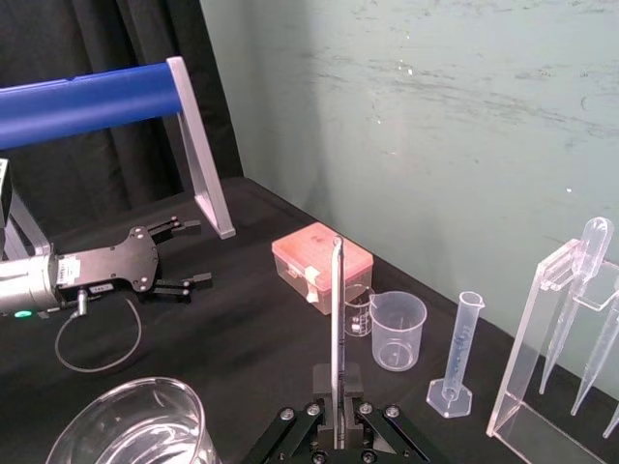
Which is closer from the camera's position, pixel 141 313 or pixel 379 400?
pixel 379 400

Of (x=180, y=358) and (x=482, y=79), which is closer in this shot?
(x=180, y=358)

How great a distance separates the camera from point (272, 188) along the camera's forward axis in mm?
1431

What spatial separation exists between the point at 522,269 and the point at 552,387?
35.8 cm

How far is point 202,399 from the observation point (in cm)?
39.1

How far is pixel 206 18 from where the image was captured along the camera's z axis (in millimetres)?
1316

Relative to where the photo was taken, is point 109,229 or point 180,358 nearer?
point 180,358

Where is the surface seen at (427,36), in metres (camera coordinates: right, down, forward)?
(0.197, -0.350, 0.655)

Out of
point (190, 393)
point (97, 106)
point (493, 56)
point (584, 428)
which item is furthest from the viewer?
point (493, 56)

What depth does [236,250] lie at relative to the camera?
0.614m

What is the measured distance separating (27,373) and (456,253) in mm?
738

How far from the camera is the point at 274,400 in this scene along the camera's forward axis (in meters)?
0.384

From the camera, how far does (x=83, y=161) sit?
3.505 feet

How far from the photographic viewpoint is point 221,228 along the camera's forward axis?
641mm

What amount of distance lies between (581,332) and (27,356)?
0.776 meters

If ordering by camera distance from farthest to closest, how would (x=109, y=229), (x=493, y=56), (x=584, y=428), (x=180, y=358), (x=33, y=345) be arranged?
(x=109, y=229) → (x=493, y=56) → (x=33, y=345) → (x=180, y=358) → (x=584, y=428)

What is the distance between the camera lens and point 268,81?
3.760 ft

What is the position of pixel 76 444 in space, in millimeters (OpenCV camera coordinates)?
(-155, 135, 247)

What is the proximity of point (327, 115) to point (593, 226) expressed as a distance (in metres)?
0.832

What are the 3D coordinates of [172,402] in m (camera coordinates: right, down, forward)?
(-0.103, 0.121, 0.277)

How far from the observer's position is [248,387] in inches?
15.73

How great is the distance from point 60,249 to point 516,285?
32.64 inches

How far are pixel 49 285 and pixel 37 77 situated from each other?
924 mm
